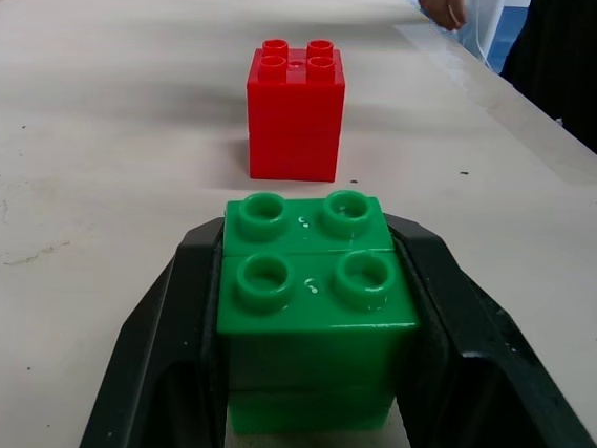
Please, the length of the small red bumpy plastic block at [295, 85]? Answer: 4.9 centimetres.
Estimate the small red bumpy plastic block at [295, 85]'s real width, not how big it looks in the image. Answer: 3.2 centimetres.
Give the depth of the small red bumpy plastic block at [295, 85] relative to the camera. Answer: 13.6 centimetres.
